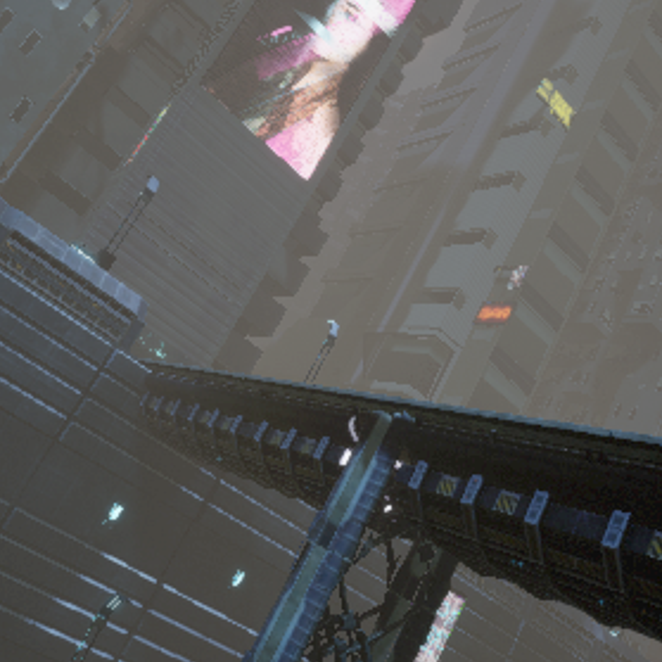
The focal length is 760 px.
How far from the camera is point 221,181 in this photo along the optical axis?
39.8m

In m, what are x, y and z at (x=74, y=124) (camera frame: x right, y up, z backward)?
(-13.63, 10.93, -38.84)

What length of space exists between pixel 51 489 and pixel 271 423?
978 centimetres

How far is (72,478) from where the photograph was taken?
2490cm

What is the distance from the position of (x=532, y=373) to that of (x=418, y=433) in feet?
165

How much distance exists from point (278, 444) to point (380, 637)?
4.94m

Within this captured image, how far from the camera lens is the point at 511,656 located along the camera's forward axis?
121 ft

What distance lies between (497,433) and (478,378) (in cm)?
4612

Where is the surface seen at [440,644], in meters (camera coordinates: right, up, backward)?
(4.63, -13.68, -34.19)

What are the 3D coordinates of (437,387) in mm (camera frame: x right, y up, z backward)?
(8089, -4380, -60315)

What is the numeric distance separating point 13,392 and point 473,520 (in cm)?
1649

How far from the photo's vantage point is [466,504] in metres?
12.8

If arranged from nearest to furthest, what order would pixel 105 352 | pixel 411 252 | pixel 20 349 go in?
pixel 20 349 < pixel 105 352 < pixel 411 252

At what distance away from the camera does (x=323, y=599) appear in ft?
46.5

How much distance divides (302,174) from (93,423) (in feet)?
81.5

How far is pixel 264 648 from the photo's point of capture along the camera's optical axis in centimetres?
1443

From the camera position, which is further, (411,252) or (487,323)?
(411,252)

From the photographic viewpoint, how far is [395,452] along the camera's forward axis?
15.1 m

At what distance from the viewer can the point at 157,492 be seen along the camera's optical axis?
26448 mm

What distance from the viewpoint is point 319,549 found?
1509cm

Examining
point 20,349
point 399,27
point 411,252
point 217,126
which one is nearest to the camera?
point 20,349

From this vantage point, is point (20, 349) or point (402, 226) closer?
point (20, 349)

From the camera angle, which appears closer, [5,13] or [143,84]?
[5,13]
